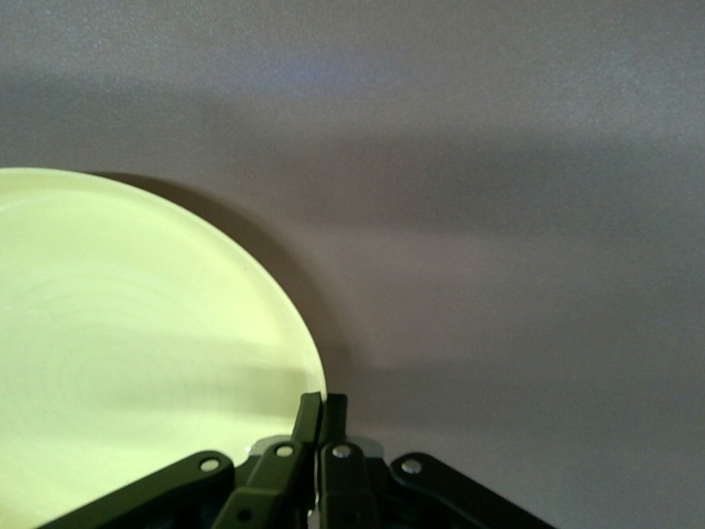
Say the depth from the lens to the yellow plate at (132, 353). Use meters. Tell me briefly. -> Around 0.164 m.
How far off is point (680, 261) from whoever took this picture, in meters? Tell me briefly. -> 0.156 m.
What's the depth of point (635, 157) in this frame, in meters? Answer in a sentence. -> It's about 0.145 m away.
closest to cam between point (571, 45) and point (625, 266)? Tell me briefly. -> Point (571, 45), by the look of it.
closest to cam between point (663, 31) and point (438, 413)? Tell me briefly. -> Point (663, 31), it seems.
